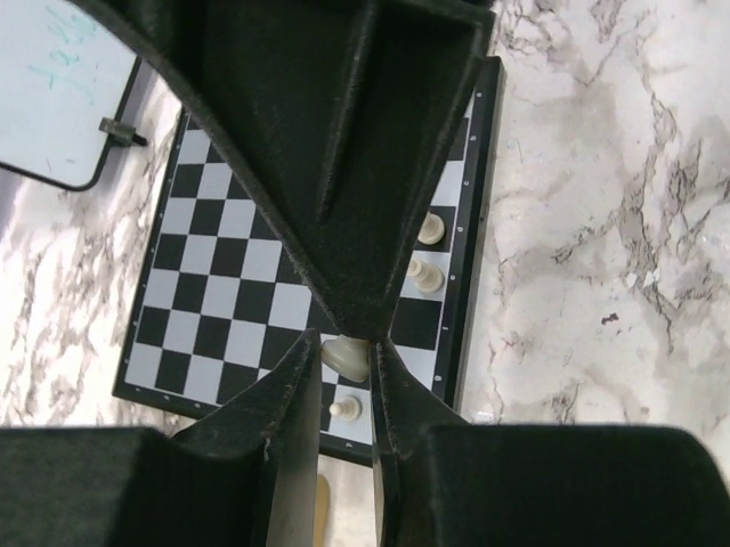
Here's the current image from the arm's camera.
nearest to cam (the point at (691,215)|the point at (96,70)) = the point at (691,215)
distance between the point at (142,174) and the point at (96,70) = 4.1 in
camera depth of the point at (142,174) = 18.8 in
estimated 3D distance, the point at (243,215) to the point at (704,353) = 12.6 in
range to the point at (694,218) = 11.0 in
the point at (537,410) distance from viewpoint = 11.4 in
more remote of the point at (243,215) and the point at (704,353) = the point at (243,215)
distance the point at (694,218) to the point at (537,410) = 5.6 in
